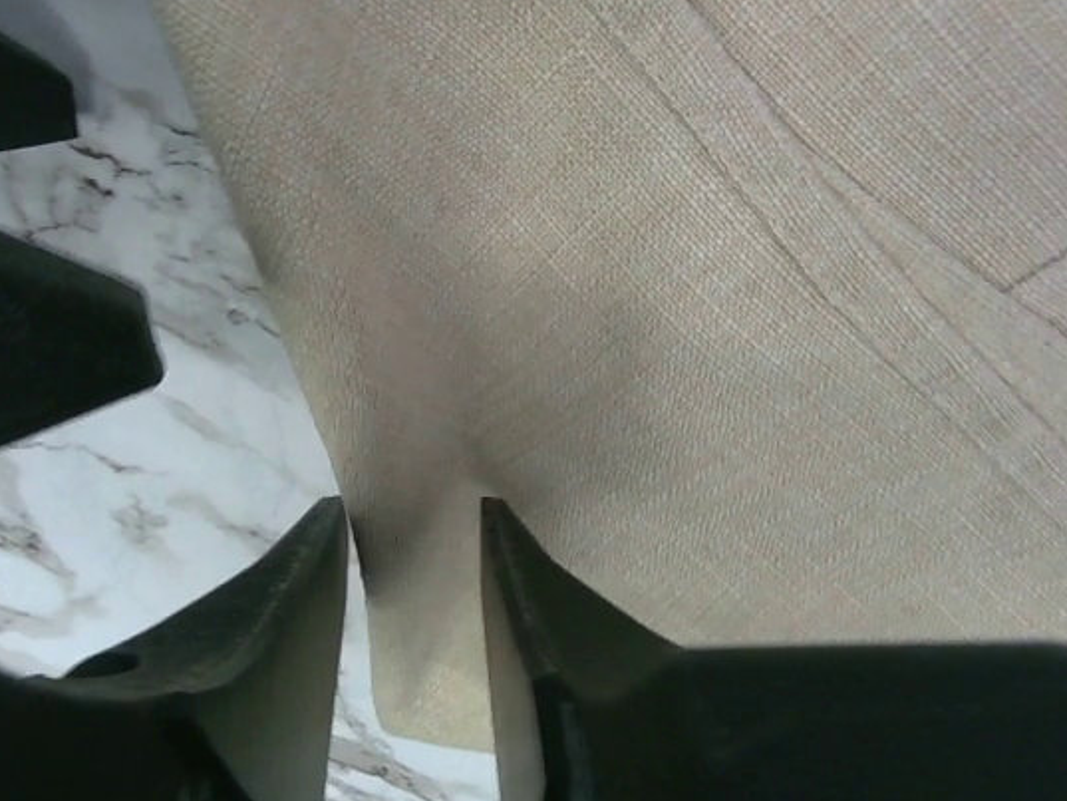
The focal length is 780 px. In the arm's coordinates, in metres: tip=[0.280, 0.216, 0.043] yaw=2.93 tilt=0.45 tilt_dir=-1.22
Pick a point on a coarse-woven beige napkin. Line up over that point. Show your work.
Coarse-woven beige napkin: at (662, 239)
Where the gripper would land: (433, 473)
Gap right in the image ≈ 0.040 m
Gap up in the image ≈ 0.051 m
Image right, in the arm's axes = (cos(yaw), sin(yaw)) = (cos(2.93), sin(2.93)) = (-0.978, 0.210)
Image up, in the arm's axes = (-sin(yaw), cos(yaw)) = (-0.210, -0.978)
Move = gap right · image right + gap up · image up = 0.040 · (-0.978, 0.210) + 0.051 · (-0.210, -0.978) = (-0.050, -0.041) m
Goal = tip + move = (0.280, 0.216) + (-0.050, -0.041) = (0.230, 0.175) m
Length of the move = √((-0.050)² + (-0.041)²) = 0.065 m
Lined up already (within 0.02 m)? 0.065 ≥ 0.02, so no
